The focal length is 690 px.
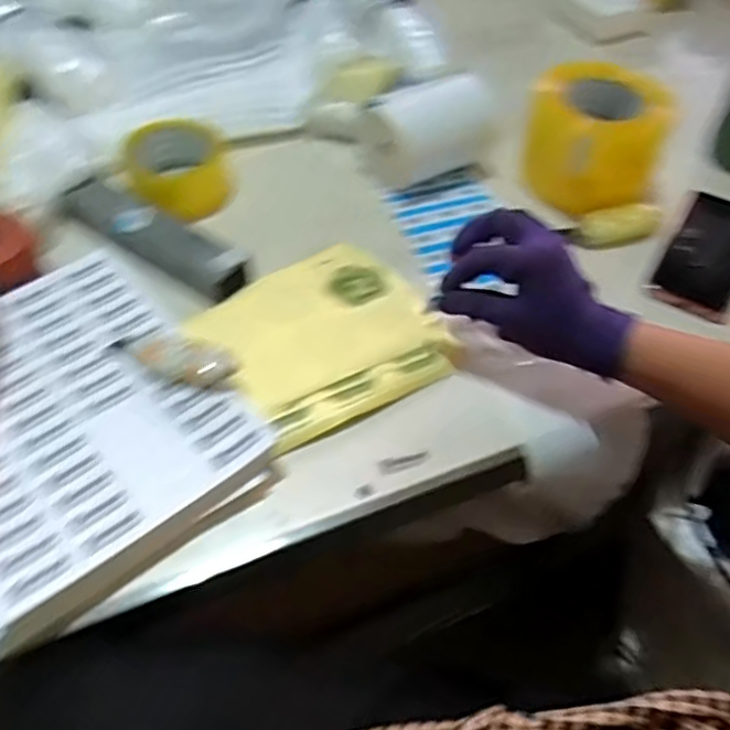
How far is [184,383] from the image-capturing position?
19.94 inches

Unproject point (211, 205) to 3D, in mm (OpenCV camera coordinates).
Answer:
(-149, -154, 663)

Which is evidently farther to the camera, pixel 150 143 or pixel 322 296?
pixel 150 143

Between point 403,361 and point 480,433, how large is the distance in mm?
84

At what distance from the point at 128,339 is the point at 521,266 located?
0.305 meters

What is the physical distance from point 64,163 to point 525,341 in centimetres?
46.7

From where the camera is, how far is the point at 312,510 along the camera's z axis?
0.496m

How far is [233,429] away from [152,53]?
1.726ft

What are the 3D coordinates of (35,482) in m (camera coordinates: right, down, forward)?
(-0.220, 0.079, 0.459)

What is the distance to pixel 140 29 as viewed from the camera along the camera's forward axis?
2.639 feet

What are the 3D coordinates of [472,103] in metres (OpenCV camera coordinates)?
(0.108, -0.263, 0.689)

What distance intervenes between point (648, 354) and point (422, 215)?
280 millimetres

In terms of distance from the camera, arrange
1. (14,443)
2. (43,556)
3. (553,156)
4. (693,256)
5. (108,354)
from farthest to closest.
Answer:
(693,256) > (553,156) > (108,354) > (14,443) > (43,556)

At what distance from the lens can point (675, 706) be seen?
0.402m

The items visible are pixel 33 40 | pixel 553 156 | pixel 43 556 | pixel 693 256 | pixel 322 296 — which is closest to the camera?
pixel 43 556

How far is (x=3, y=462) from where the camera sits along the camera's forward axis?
466 mm

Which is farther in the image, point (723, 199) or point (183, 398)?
point (723, 199)

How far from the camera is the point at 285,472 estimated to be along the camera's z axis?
1.652 feet

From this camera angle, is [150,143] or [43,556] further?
[150,143]

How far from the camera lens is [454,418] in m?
0.536

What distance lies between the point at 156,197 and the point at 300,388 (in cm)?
26.3

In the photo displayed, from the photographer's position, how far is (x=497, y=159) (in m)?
0.717

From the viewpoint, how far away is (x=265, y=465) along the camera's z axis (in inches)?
19.72
